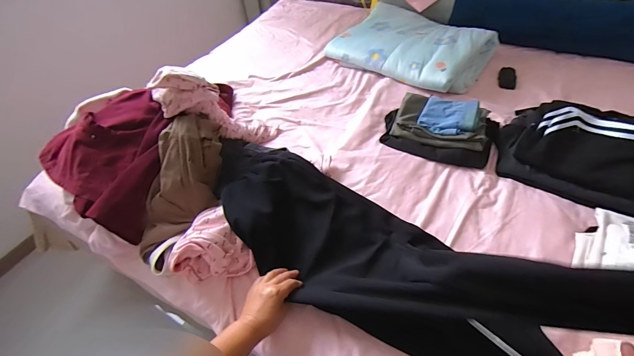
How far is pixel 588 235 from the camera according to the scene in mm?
610

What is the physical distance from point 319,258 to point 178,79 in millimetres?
553

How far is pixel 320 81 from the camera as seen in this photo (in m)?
1.09

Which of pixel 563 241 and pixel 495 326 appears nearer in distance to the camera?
pixel 495 326

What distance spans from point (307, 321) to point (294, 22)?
53.43 inches

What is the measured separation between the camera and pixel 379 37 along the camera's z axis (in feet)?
3.62

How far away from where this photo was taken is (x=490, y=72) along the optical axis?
1050 millimetres

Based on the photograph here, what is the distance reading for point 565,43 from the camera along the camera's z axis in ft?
3.60

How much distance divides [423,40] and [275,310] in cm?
98.0

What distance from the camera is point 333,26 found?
1.38m

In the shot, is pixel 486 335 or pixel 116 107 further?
pixel 116 107

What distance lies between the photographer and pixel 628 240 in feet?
1.81

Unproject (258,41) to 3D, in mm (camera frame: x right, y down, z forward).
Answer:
(-261, -612, 1356)

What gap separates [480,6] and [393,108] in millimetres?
632

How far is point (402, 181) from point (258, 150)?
0.41m

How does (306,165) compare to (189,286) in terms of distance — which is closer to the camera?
(189,286)

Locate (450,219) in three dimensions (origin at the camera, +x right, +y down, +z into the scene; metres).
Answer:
(0.300, 0.092, 0.679)

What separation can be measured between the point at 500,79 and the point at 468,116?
36.6 centimetres

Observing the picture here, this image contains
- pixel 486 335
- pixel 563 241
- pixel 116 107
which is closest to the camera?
pixel 486 335

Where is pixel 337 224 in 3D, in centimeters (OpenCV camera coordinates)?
(4.3, 10.1, 65.4)

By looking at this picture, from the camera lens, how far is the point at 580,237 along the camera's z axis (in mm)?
617

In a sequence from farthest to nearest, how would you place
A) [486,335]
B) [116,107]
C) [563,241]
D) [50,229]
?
[50,229] → [116,107] → [563,241] → [486,335]

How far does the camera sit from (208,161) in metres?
0.74
